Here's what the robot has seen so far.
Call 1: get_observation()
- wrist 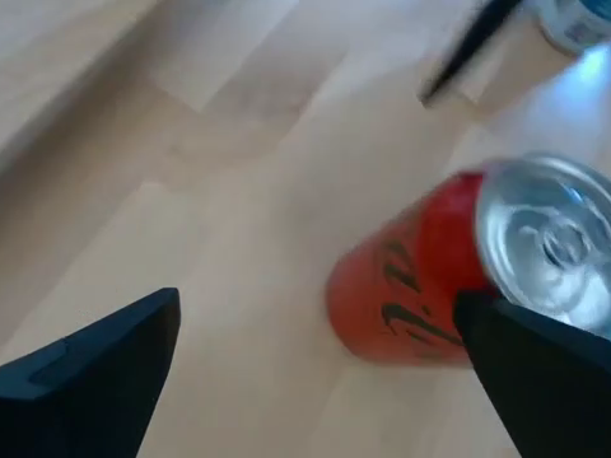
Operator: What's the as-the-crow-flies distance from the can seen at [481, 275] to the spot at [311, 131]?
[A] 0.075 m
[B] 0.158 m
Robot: B
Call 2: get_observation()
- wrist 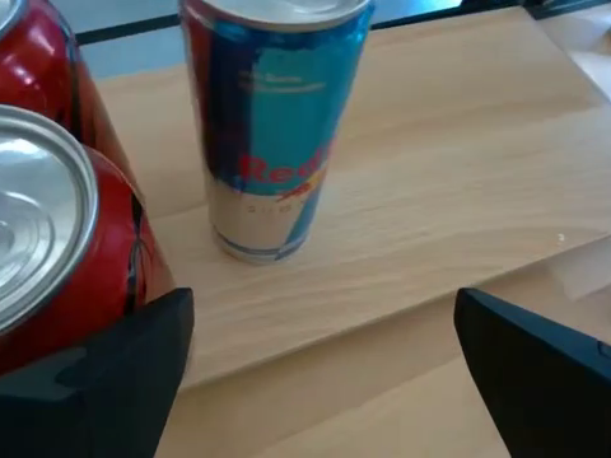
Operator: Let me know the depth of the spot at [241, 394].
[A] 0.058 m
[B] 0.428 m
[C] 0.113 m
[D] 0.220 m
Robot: D
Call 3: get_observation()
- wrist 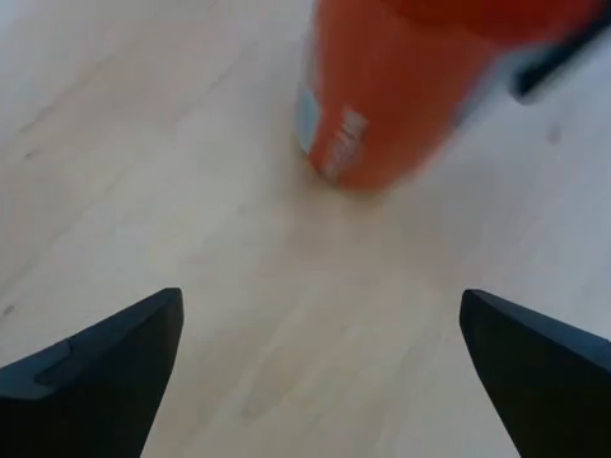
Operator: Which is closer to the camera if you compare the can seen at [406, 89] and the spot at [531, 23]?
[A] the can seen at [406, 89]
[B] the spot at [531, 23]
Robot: B
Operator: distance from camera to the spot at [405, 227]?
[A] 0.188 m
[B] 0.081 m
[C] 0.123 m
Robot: A
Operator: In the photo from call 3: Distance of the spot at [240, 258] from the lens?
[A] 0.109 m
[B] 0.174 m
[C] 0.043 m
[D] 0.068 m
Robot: B
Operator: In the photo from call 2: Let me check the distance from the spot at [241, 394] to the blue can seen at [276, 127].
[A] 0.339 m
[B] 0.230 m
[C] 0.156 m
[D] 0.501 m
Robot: C
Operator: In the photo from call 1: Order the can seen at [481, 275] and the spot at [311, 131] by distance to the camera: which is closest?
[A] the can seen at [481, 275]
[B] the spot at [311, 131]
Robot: A
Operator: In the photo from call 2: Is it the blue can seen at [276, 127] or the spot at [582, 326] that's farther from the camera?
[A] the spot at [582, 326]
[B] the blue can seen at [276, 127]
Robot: A
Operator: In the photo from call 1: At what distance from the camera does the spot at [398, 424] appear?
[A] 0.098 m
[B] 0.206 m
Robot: B
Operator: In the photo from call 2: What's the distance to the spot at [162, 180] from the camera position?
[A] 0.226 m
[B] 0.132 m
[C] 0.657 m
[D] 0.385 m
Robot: A
